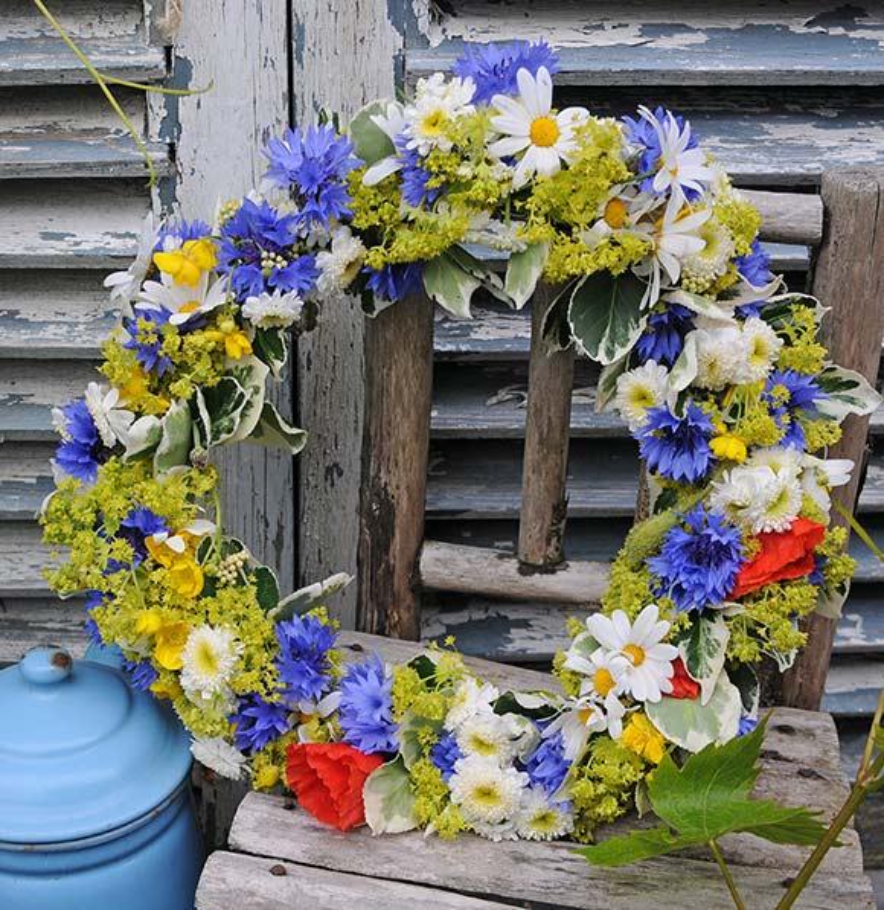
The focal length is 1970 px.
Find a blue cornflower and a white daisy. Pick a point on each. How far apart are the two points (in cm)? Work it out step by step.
Blue cornflower: at (698, 561), depth ≈ 84.1 cm
White daisy: at (534, 128), depth ≈ 83.1 cm
Difference in the image plane ≈ 19.6 cm
Depth difference = 84.1 - 83.1 = 1.0 cm
Total distance = √(difference in the image plane² + depth difference²) = √(19.6² + 1.0²) = 19.6 cm
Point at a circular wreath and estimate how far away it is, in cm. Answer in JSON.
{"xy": [659, 372], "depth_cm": 85.3}
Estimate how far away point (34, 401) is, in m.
1.00
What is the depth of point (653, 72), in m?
0.92
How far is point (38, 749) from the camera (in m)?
0.88
